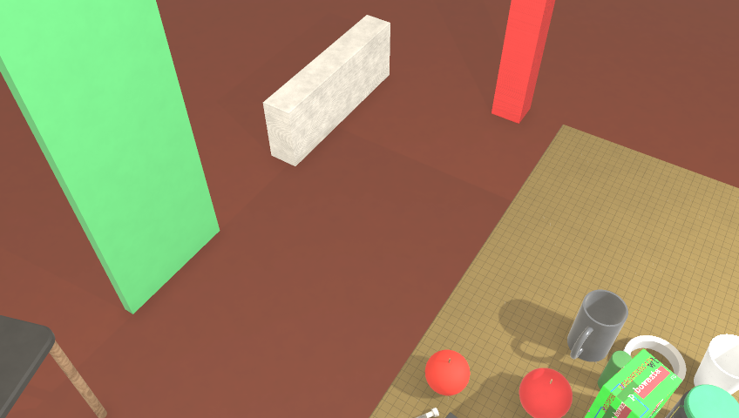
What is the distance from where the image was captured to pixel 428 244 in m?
2.390

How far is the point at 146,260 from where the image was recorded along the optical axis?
6.990ft

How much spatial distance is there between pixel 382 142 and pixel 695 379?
1901mm

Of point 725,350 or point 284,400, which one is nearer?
point 725,350

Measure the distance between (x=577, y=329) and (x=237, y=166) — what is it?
1.909 meters

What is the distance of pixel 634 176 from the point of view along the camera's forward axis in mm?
1347

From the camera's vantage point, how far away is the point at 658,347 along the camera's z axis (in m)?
1.060

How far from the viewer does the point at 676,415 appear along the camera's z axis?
3.007ft

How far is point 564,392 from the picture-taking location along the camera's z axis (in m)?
0.948

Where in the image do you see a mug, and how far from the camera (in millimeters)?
(593, 331), 995 millimeters

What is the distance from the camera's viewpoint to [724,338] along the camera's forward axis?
0.984 m

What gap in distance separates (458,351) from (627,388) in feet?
0.973

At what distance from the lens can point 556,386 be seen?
94.9 centimetres

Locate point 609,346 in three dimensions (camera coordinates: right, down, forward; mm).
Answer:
(388, 222, 1027)

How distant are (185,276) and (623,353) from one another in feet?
5.551

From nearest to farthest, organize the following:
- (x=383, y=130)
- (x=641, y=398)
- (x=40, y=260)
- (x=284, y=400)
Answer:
(x=641, y=398)
(x=284, y=400)
(x=40, y=260)
(x=383, y=130)

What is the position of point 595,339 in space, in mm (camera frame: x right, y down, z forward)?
(358, 207, 1006)

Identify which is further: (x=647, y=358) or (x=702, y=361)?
(x=702, y=361)
